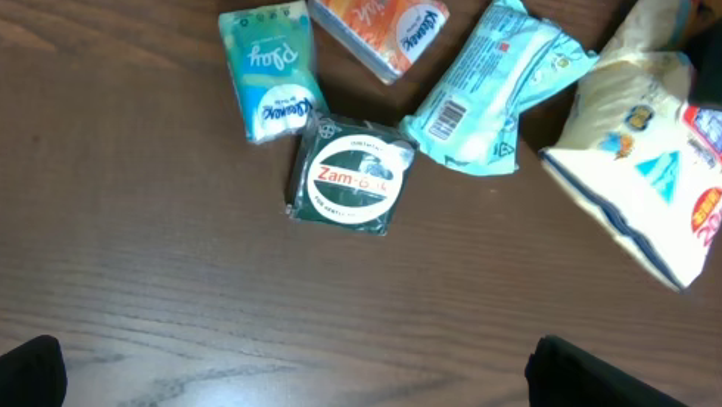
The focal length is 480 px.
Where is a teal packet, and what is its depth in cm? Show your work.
Pixel: (489, 77)
Edge pixels: (443, 165), (550, 22)
Size in the image = √((550 - 443)² + (165 - 22)²) = 179 px
Real size ≈ 10.8 cm
Depth = focal length × real size / size in the image = 480 × 10.8 / 179 = 29.0 cm
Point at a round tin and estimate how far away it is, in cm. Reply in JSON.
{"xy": [352, 182], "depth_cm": 27.7}
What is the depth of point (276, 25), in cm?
27.3
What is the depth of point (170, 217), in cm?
30.0
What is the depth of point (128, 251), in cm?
29.7
